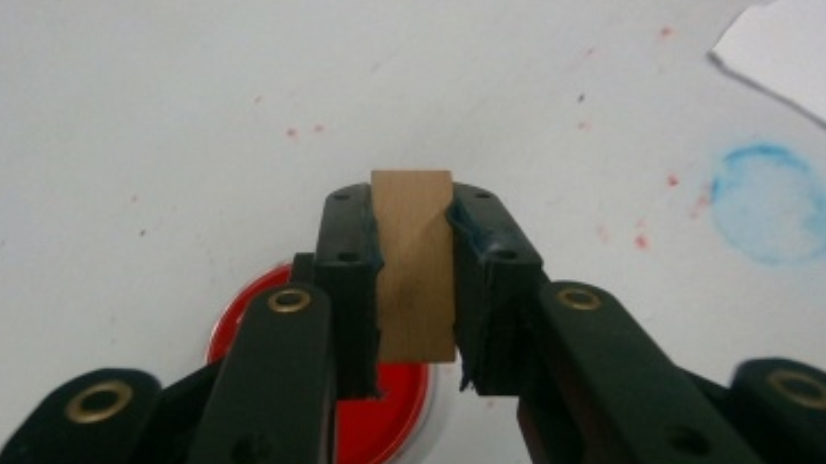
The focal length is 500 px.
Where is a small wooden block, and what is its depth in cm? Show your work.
Location: (410, 192)
Endpoints: (411, 170), (415, 359)
Span in the image = √((415 - 411)² + (359 - 170)²) = 189 px
Real span ≈ 3.9 cm
Depth = focal length × real span / span in the image = 500 × 3.9 / 189 = 10.3 cm
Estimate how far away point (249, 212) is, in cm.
20.2
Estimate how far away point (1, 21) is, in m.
0.24
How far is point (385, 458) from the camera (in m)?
0.16
